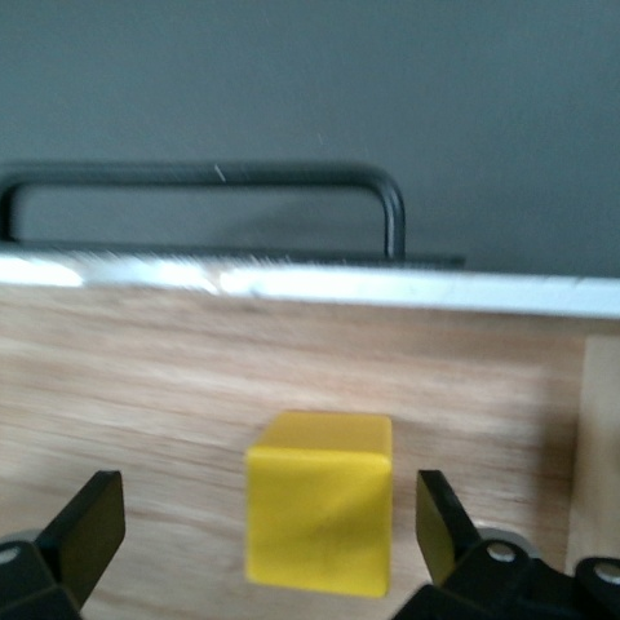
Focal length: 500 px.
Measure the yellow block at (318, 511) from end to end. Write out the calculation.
Physical size: about 6.4 cm
Edges: (317, 590), (320, 412)
Apparent size = sqrt((320 - 317)^2 + (590 - 412)^2) = 178 px
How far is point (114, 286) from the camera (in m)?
0.154
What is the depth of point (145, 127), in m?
0.324
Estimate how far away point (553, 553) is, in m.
0.201
